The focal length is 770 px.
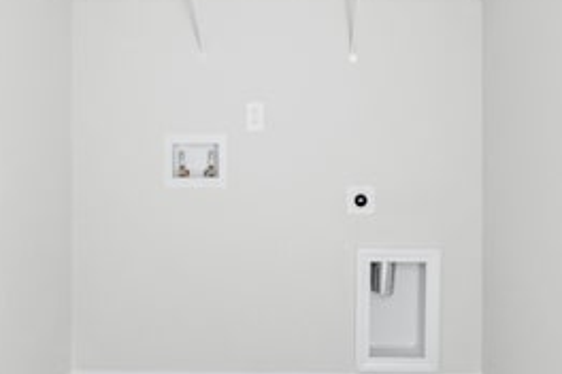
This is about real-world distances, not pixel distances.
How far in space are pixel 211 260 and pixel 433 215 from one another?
926mm

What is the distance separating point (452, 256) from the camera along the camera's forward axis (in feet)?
10.5

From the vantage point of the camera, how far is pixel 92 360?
10.7 ft

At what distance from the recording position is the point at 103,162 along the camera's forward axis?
3.18 meters

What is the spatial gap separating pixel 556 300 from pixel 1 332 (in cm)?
170

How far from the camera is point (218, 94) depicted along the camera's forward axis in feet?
10.3

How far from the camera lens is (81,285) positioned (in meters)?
3.24

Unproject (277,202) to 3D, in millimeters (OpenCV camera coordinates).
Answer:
(-12, 60, 3190)

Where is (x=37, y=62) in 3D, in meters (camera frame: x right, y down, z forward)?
(-0.87, -0.45, 2.73)

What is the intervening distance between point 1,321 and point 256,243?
108cm

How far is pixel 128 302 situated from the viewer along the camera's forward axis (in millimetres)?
3247

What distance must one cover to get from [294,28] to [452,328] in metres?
1.39

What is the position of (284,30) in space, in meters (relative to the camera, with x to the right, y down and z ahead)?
(0.01, -0.64, 3.11)

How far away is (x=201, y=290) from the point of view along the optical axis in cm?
324

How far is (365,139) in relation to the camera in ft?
10.4

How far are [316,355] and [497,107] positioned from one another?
125 centimetres

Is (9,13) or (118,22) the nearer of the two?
(9,13)

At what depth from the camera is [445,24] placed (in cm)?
310

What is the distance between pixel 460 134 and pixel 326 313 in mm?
916

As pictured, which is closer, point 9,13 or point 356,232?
point 9,13
